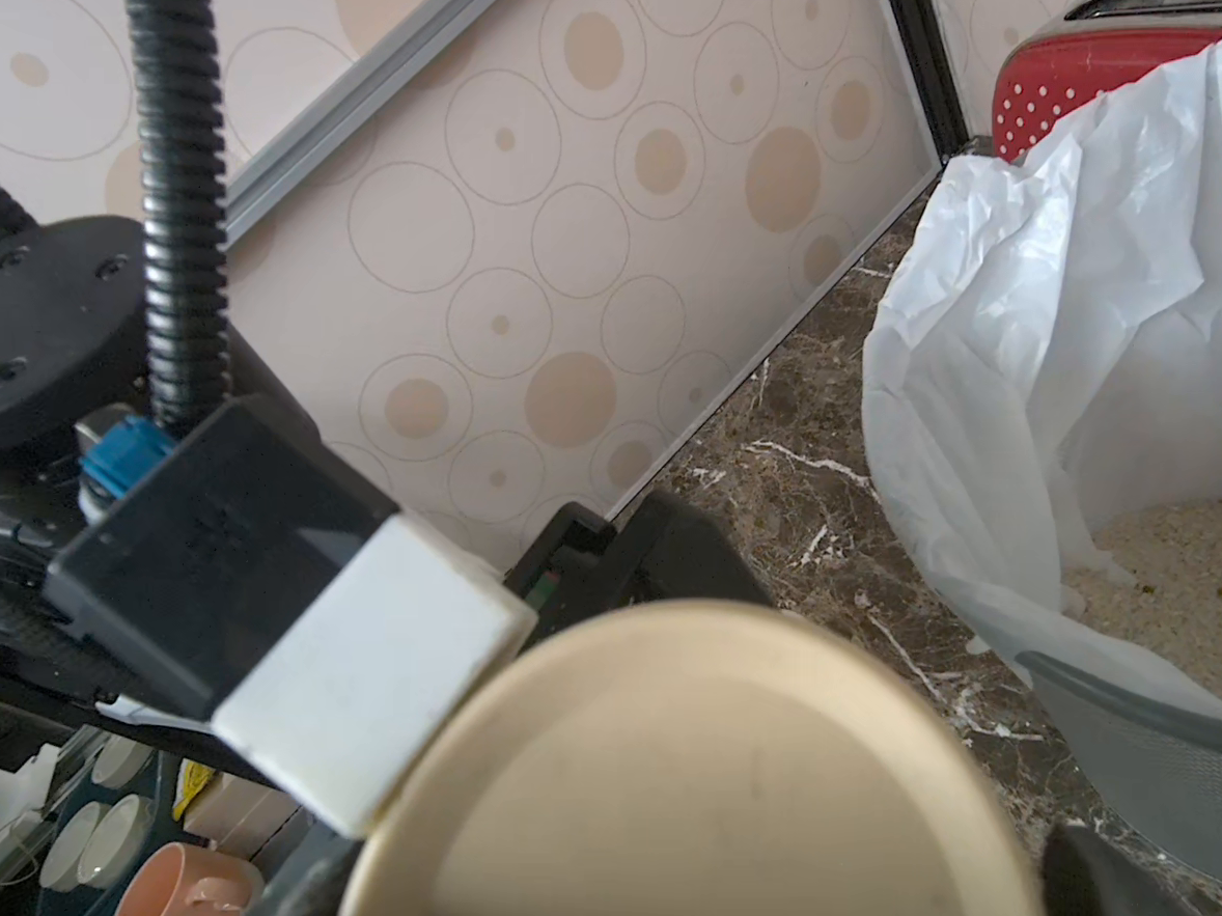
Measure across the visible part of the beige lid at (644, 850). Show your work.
True size ≈ 7.1 cm
Opposite edges: (365, 850), (1021, 850)
Size in pixels = 1021 − 365 = 656 px
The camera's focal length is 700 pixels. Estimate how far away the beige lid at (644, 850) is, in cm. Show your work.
Depth = focal length × true size / size in pixels = 700 × 7.1 / 656 = 7.6 cm
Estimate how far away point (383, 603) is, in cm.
8.3
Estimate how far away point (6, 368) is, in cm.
12.7
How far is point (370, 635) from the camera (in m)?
0.08
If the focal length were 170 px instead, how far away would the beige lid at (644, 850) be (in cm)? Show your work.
Depth = focal length × true size / size in pixels = 170 × 7.1 / 656 = 1.8 cm
